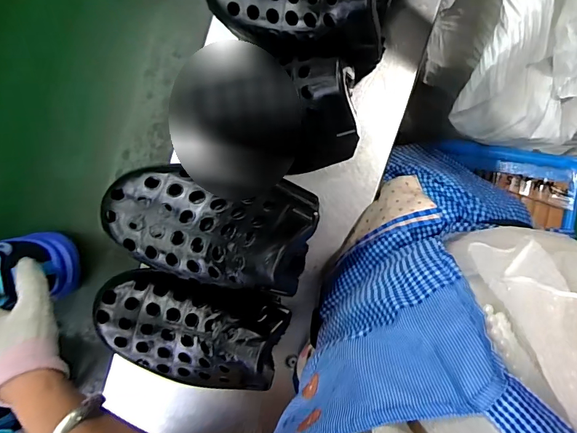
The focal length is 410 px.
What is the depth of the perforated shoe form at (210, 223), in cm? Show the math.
Edge pixels: (100, 205), (311, 237)
Physical size ≈ 15.2 cm
Apparent size = √((311 - 100)² + (237 - 205)²) = 213 px
Depth = focal length · physical size / apparent size = 410 · 15.2 / 213 = 29.3 cm
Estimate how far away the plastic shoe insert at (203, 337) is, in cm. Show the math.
Edge pixels: (93, 303), (278, 342)
Physical size ≈ 14.5 cm
Apparent size = √((278 - 93)² + (342 - 303)²) = 189 px
Depth = focal length · physical size / apparent size = 410 · 14.5 / 189 = 31.5 cm
